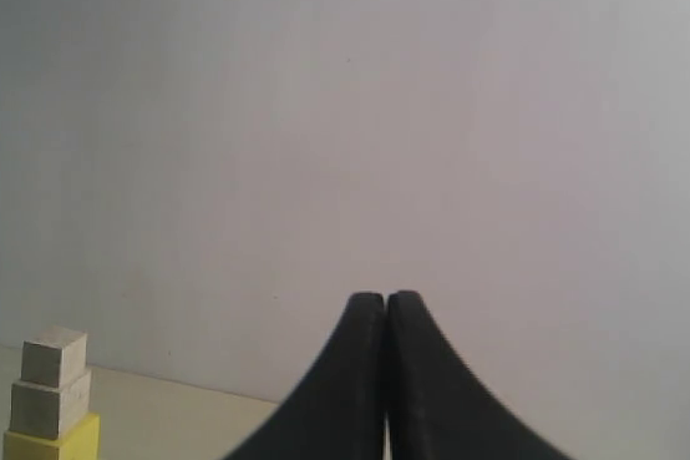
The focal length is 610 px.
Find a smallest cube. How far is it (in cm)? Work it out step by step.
Pixel: (54, 358)
Edges: (52, 387), (55, 327)
Span in the image = √((55 − 52)² + (387 − 327)²) = 60 px
Physical span ≈ 5.8 cm
Distance = focal length × physical span / span in the image = 610 × 5.8 / 60 = 59.0 cm
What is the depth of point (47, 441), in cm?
57.3
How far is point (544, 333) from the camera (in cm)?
88.6
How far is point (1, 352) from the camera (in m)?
0.986
